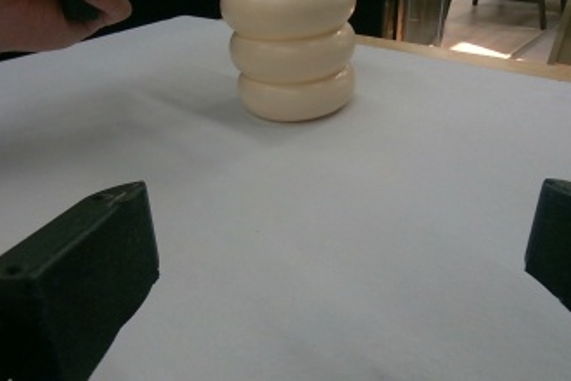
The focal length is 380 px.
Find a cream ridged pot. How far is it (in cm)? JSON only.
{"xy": [293, 38], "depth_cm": 27.0}
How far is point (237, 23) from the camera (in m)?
0.270
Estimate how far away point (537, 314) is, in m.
0.156
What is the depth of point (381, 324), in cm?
15.8
